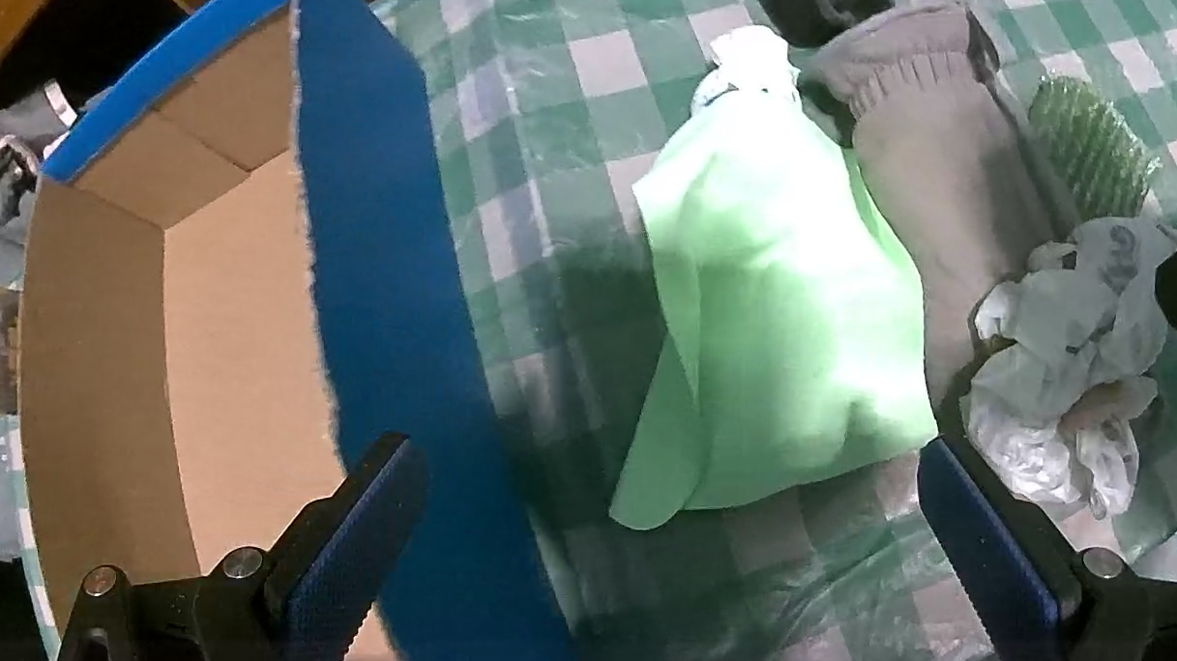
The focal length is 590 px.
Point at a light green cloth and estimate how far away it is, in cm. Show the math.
Position in the image: (789, 378)
Opposite edges: (730, 92), (775, 492)
Apparent size = √((775 − 730)² + (492 − 92)²) = 403 px
Physical size ≈ 14.2 cm
Depth = focal length × physical size / apparent size = 590 × 14.2 / 403 = 20.8 cm
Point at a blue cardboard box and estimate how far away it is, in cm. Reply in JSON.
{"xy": [241, 273], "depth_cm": 26.6}
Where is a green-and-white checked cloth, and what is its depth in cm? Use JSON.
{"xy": [800, 609], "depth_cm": 18.8}
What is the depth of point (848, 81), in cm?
22.1
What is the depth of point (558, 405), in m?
0.219
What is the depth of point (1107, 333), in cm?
14.9
